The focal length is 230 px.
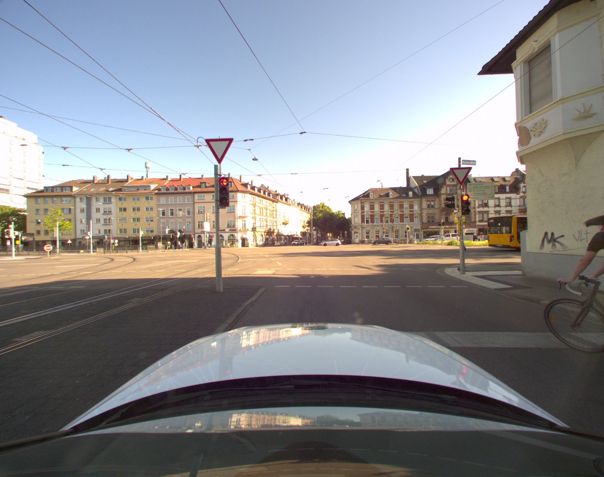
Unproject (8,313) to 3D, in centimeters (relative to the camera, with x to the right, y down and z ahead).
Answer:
(-608, 154, 460)

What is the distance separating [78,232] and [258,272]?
247 feet

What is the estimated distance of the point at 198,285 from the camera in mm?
7110

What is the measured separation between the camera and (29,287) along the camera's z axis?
7417mm

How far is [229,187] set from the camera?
638cm

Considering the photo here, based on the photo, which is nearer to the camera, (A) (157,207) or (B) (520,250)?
(B) (520,250)

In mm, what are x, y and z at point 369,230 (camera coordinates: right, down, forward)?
(16160, -1652, 57718)

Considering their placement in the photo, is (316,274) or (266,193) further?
(266,193)

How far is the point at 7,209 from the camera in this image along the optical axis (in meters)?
67.3

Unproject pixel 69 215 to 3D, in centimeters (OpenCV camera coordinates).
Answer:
(-6142, -561, 5870)

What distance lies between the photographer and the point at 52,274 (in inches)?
435

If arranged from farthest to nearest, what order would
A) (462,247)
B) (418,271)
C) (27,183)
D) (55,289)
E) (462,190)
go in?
1. (27,183)
2. (462,190)
3. (462,247)
4. (418,271)
5. (55,289)

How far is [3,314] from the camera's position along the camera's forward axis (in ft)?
15.0

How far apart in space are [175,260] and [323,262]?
11004 millimetres

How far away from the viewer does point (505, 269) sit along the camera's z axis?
30.9 ft

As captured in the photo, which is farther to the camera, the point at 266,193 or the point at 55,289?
the point at 266,193

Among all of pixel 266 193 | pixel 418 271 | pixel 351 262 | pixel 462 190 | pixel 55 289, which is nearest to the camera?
pixel 55 289

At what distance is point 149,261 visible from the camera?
16.2m

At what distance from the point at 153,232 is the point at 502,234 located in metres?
68.6

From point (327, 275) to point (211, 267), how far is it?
6375mm

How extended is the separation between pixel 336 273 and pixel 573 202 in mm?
7301

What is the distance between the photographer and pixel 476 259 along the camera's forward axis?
14.1 meters

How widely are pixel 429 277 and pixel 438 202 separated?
2268 inches
